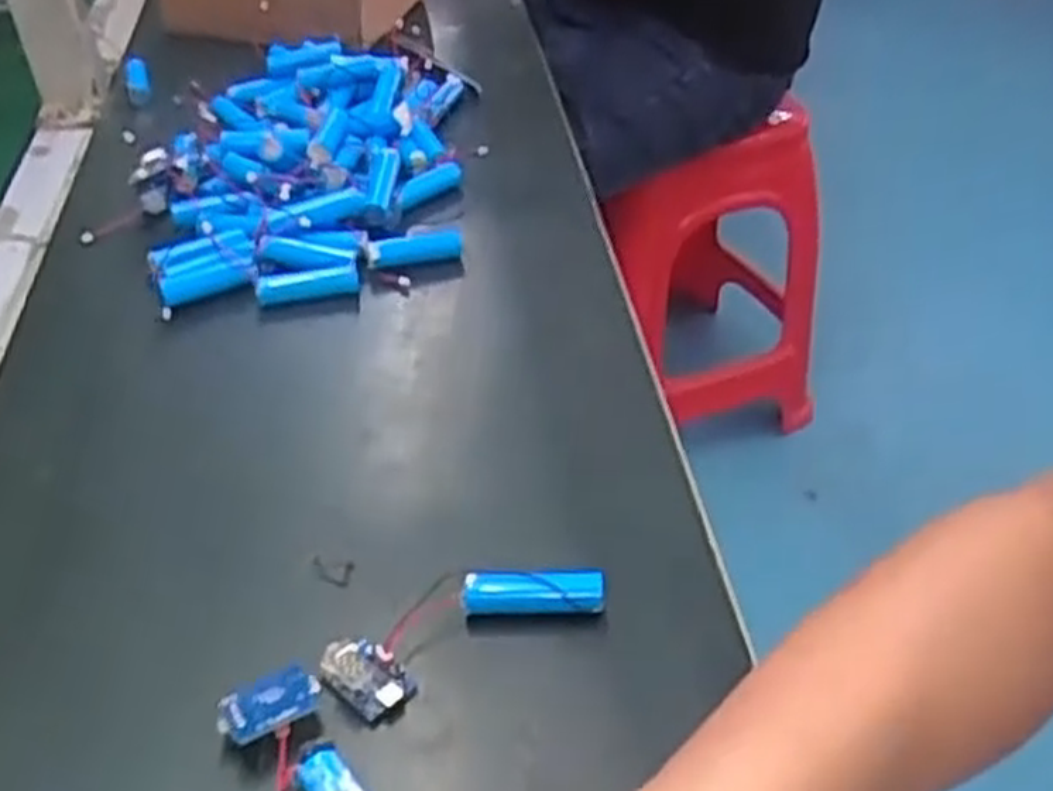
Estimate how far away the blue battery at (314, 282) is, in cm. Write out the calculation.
Edges: (255, 294), (360, 279)
Actual span ~ 5.5 cm
Span in the image = sqrt((360 - 255)**2 + (294 - 279)**2) = 106 px
Focal length ~ 1110 px
Distance = focal length * actual span / span in the image = 1110 * 5.5 / 106 = 57.6 cm
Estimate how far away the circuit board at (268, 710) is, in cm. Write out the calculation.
Edges: (218, 729), (317, 680)
Actual span ~ 3.6 cm
Span in the image = sqrt((317 - 218)**2 + (729 - 680)**2) = 110 px
Distance = focal length * actual span / span in the image = 1110 * 3.6 / 110 = 36.3 cm
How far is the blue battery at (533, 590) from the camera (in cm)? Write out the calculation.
Edges: (460, 594), (605, 592)
Actual span ~ 5.3 cm
Span in the image = sqrt((605 - 460)**2 + (594 - 592)**2) = 145 px
Distance = focal length * actual span / span in the image = 1110 * 5.3 / 145 = 40.6 cm
